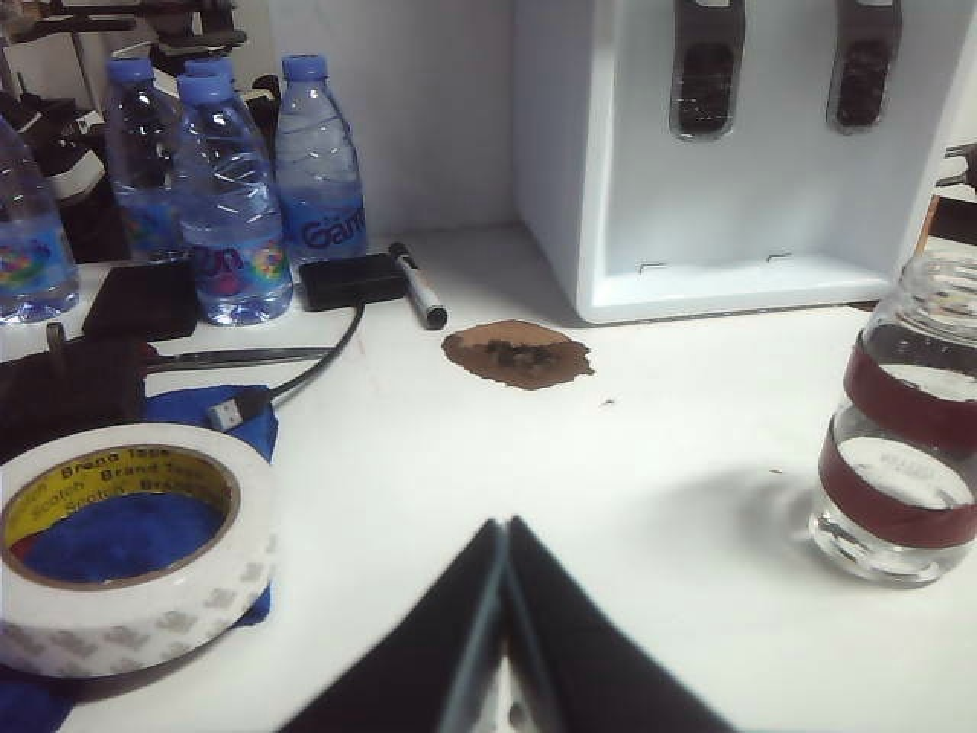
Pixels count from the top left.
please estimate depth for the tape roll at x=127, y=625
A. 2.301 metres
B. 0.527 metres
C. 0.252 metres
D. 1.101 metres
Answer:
C
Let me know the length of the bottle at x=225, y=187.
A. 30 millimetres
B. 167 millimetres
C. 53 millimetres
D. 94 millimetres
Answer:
B
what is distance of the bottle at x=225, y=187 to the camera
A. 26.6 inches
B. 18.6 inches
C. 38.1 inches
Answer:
B
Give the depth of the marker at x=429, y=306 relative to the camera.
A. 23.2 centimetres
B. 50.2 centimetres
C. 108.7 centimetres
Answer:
B
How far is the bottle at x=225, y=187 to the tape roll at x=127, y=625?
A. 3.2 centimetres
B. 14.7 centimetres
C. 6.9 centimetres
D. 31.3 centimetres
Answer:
D
